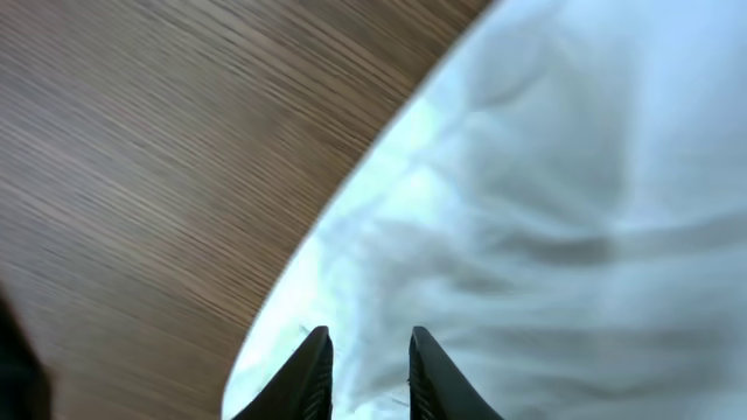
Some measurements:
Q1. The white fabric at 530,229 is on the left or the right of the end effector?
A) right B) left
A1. A)

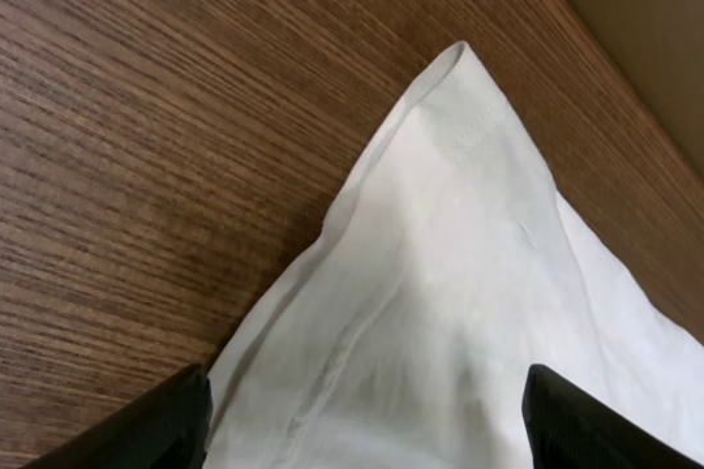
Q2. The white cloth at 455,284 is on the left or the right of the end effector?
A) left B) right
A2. B)

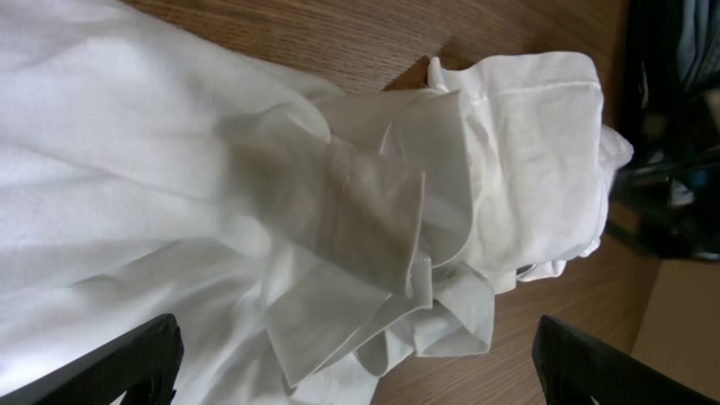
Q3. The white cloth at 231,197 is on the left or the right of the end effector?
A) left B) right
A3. A)

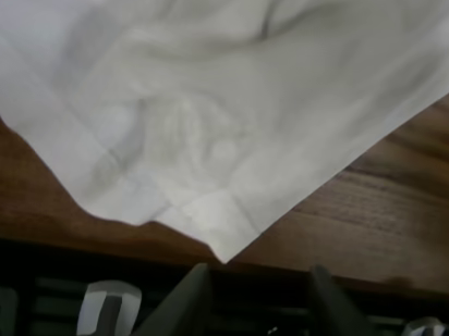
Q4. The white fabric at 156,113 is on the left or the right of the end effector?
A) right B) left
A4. B)

